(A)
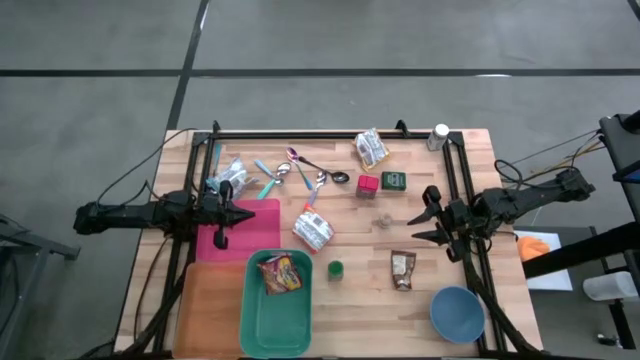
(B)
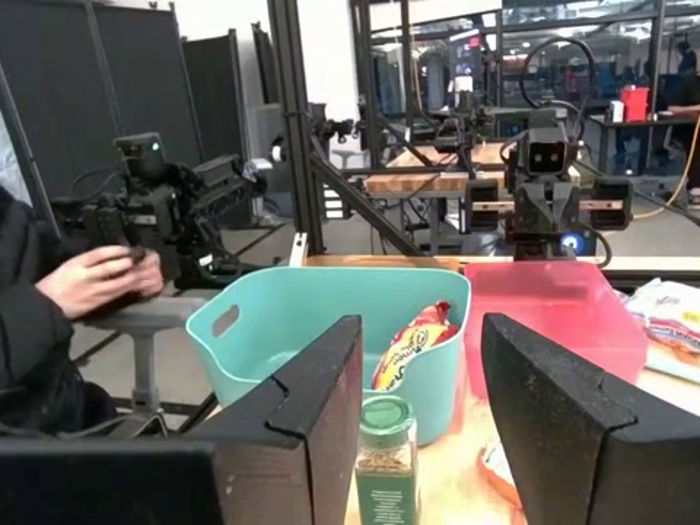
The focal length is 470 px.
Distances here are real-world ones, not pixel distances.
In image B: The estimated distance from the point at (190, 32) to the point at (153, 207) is 11.4 feet.
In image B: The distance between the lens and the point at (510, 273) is 2.3 feet.
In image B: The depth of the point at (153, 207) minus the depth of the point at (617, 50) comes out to -10.2 feet.
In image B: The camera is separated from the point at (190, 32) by 11.9 feet.
